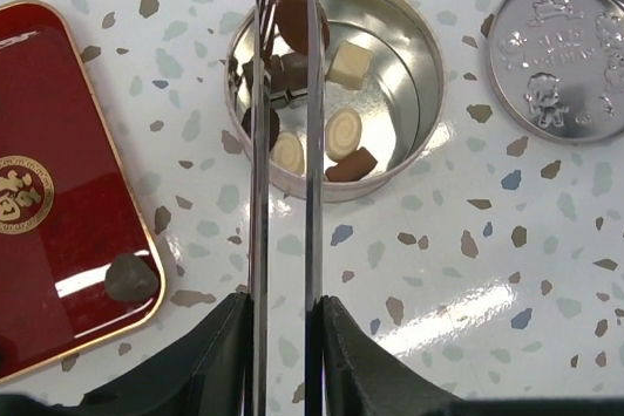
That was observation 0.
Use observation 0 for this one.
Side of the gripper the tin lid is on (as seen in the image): right
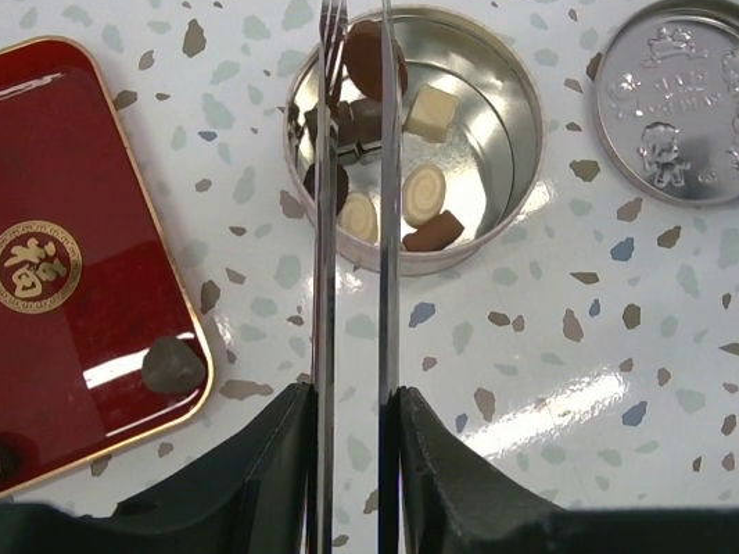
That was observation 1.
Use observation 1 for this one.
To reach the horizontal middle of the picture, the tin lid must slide left.
